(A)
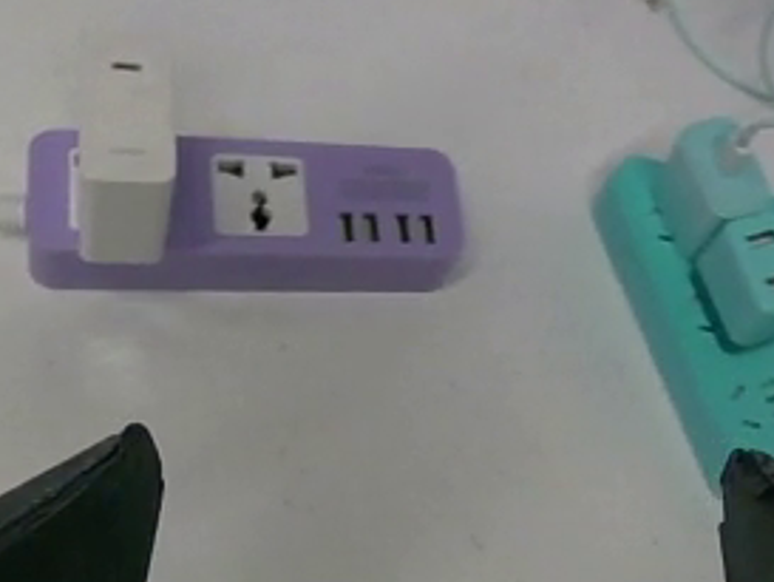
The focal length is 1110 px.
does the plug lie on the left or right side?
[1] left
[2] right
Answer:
[2] right
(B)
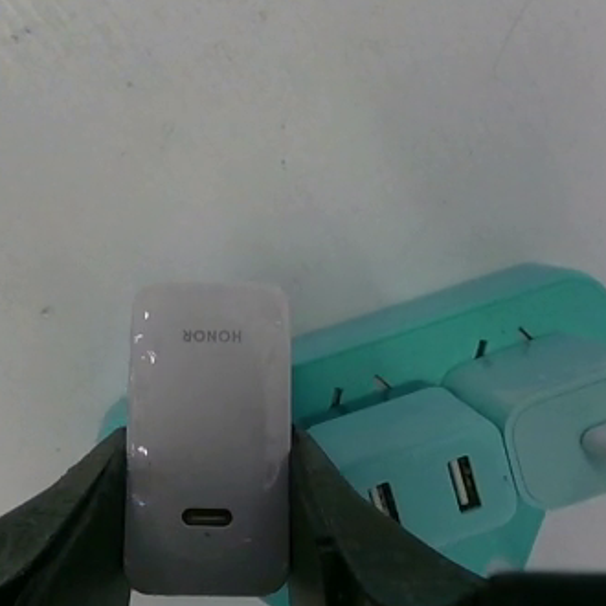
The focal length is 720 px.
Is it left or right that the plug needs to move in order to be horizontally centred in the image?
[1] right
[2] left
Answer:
[2] left
